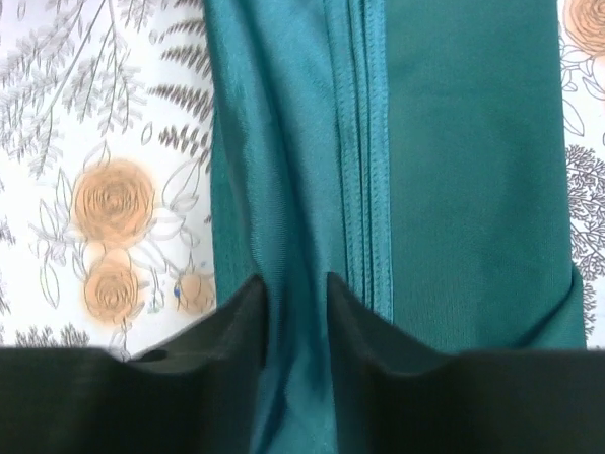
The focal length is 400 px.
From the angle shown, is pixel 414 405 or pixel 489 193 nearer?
pixel 414 405

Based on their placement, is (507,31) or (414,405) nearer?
(414,405)

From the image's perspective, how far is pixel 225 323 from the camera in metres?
0.094

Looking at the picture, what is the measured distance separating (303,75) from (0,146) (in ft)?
0.490

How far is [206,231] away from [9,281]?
9.8 cm

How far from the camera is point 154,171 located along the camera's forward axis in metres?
0.184

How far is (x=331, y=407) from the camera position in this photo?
0.159m

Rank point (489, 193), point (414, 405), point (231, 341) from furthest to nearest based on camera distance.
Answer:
point (489, 193) > point (231, 341) > point (414, 405)

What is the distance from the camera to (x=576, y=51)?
0.175m

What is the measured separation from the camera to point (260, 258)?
15.6 centimetres

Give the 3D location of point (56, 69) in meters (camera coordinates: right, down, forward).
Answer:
(-0.118, -0.076, 0.189)

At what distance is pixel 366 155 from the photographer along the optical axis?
0.171 m

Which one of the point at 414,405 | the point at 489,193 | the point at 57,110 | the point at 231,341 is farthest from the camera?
the point at 57,110

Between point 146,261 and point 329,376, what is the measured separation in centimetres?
9.6

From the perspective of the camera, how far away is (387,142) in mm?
171

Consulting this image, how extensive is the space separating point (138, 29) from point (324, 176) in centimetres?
11.5

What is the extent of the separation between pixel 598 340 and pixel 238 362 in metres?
0.166

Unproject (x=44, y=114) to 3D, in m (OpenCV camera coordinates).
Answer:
(-0.124, -0.054, 0.189)

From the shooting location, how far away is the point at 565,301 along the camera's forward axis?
0.161 meters

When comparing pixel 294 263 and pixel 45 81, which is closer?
pixel 294 263

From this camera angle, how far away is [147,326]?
0.591 feet

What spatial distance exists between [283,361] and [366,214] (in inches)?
2.74

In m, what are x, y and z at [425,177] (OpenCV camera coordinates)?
(0.052, -0.021, 0.169)
